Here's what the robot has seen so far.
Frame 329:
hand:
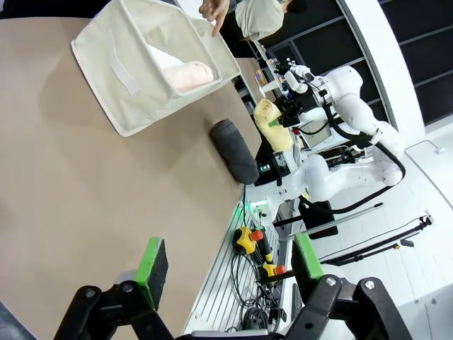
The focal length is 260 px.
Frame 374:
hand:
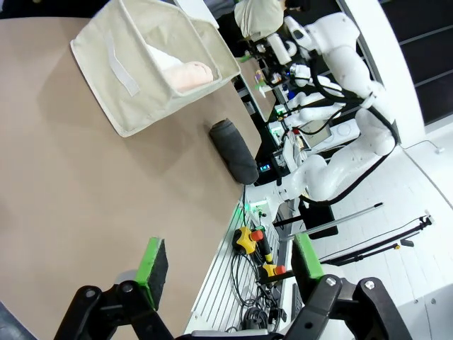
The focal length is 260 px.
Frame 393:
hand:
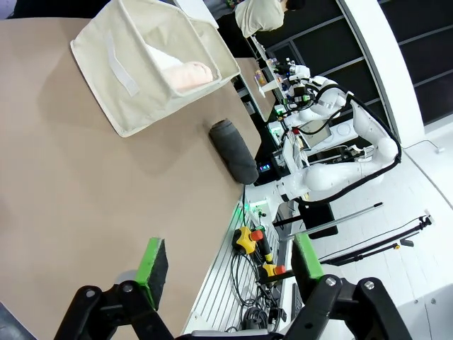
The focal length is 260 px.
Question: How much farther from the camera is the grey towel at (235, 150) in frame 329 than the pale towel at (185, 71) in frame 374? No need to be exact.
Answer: 245mm

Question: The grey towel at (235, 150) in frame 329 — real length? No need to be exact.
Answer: Roughly 209mm

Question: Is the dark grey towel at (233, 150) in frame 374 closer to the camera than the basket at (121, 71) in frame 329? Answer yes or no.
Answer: No

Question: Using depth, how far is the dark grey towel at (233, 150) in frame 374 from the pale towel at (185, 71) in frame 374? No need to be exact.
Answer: Roughly 299mm

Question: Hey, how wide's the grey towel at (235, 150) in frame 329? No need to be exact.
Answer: Roughly 80mm

